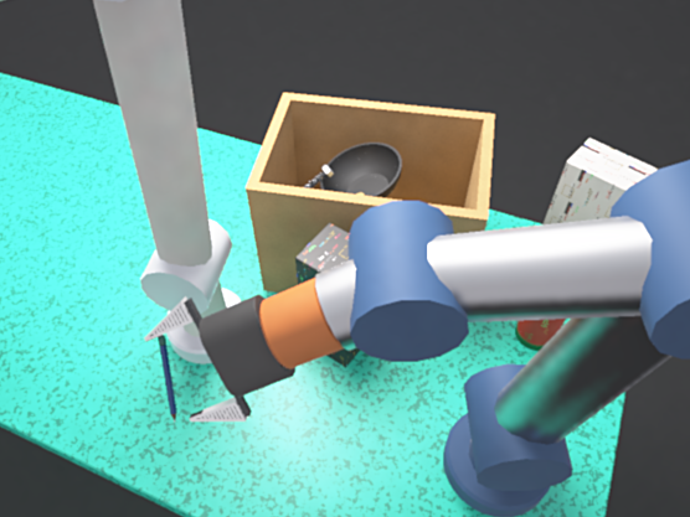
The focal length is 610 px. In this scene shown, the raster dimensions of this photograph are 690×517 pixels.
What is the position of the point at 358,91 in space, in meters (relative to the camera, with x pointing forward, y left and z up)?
(2.336, -0.048, 0.631)

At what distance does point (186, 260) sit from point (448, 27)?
2.203 metres

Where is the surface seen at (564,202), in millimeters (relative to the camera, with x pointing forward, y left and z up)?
(876, -305, 77)

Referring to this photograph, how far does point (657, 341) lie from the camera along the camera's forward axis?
441mm

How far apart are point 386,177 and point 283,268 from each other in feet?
0.647

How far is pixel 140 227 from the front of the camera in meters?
1.026

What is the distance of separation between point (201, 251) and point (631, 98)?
2.062 meters

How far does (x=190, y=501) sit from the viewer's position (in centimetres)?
74.1

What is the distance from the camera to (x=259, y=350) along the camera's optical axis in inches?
21.64

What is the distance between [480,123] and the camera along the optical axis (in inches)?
33.92

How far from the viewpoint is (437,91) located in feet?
7.650

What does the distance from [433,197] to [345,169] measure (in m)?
0.165

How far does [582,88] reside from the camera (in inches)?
91.88

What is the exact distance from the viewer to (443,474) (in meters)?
0.766

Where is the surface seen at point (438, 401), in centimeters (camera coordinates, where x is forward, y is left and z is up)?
(82.9, -12.6, -19.2)

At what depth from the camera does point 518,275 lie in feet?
1.549
